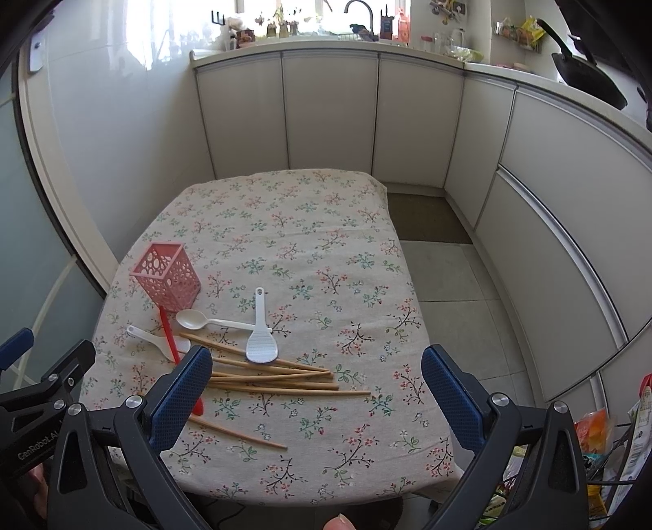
<question>Which is more close to camera, the table at pixel (285, 228) or the long red spoon at pixel (168, 334)?</question>
<answer>long red spoon</answer>
<question>At what distance from the camera does the point at (124, 340) appear (cm)?</question>
<answer>33.6</answer>
<question>Depth reading at the white spoon at pixel (196, 319) (cm)?</question>
<answer>37.0</answer>
